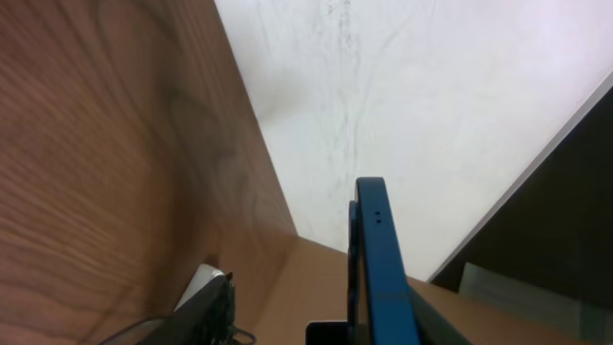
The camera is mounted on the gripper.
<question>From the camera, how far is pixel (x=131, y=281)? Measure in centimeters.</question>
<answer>36.7cm or so.</answer>
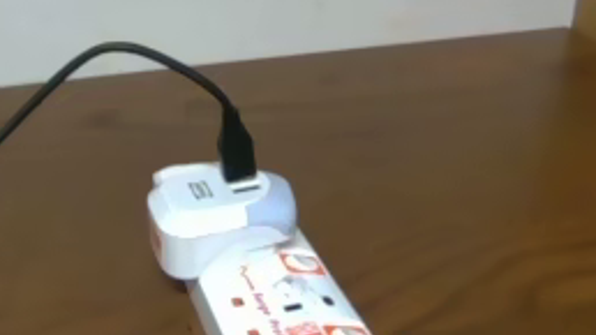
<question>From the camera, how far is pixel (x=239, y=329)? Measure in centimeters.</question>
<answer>31.8cm or so.</answer>
